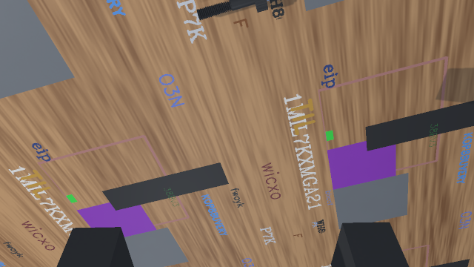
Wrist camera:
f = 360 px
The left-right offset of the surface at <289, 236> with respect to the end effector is 5.0 centimetres right.
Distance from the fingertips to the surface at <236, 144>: 14.7 centimetres.
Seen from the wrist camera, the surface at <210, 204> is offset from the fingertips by 1.7 centimetres left.
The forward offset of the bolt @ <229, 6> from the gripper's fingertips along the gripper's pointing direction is 12.2 centimetres.
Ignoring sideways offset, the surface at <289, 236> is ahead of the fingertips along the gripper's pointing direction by 12.9 centimetres.
